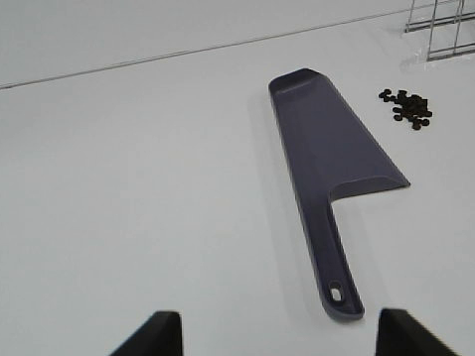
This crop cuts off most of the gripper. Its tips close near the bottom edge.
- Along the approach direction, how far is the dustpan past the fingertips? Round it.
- 40cm in the pointing direction.
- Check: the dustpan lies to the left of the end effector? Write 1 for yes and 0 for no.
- 0
